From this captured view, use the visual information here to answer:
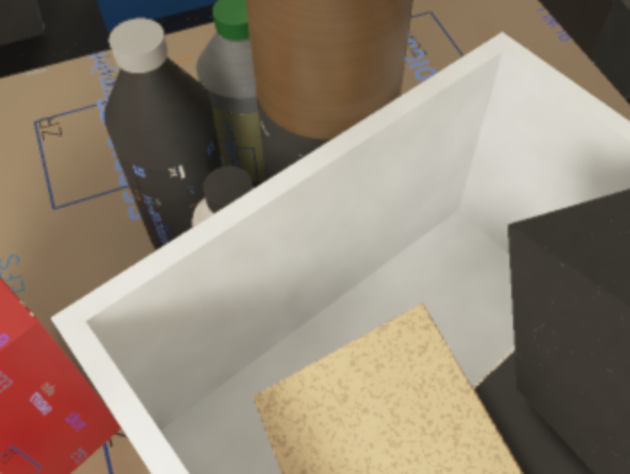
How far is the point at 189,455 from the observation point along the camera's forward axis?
449mm

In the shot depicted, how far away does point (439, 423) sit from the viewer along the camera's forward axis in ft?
1.05

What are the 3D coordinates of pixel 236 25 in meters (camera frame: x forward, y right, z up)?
(0.439, -0.050, 0.135)

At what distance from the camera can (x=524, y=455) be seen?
0.35 m

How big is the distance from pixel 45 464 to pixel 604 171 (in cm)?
36.8

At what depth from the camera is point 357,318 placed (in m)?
0.50

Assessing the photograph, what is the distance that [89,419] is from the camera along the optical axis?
42.1cm

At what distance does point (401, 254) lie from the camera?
0.53 meters

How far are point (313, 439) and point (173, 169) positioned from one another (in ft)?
0.63

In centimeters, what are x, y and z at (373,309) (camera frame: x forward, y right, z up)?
(50.2, 4.3, -5.2)

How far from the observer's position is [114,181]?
57.1 cm

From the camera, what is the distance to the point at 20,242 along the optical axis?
0.54m

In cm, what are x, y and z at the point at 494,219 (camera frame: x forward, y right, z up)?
(51.5, 13.4, 1.3)

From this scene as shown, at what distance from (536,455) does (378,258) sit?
19.4 cm

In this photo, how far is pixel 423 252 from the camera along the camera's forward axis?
0.53m
